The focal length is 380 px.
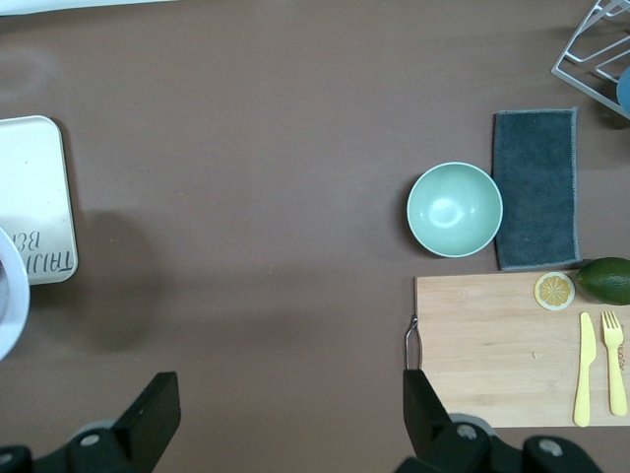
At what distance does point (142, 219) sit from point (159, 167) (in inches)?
3.45

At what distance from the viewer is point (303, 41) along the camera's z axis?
58.5 cm

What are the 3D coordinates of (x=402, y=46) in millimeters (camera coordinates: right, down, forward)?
(130, -292, 579)

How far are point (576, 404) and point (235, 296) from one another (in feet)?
1.791

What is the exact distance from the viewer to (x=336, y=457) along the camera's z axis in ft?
1.977

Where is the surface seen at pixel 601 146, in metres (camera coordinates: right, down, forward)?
(0.431, -0.139, 0.571)

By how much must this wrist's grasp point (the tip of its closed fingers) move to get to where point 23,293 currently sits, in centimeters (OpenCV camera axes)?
(-31.7, 0.2, 25.6)

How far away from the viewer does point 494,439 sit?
106 millimetres

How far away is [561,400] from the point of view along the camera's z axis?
0.572m

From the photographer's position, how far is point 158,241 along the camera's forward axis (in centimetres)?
60.4

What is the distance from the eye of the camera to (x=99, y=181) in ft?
1.987

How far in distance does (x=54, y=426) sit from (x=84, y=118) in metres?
0.503

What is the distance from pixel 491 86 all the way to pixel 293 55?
0.306 metres

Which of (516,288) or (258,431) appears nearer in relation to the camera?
(516,288)

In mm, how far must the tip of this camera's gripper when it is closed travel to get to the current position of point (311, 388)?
473

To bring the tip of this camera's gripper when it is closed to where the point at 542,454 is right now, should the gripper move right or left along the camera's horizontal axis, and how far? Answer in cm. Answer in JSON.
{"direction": "right", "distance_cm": 6.6}

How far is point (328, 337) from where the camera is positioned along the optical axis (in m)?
0.598

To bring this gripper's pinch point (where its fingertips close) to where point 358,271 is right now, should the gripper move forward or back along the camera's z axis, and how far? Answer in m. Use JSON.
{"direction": "forward", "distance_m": 0.429}

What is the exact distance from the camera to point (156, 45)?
1.951 feet

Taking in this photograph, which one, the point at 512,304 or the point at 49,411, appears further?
the point at 49,411

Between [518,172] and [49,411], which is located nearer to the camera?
[518,172]

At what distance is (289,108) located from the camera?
23.20 inches

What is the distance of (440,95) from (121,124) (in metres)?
0.501

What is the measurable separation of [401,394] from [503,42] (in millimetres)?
563

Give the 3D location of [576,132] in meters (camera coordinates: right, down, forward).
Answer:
(0.393, -0.160, 0.572)
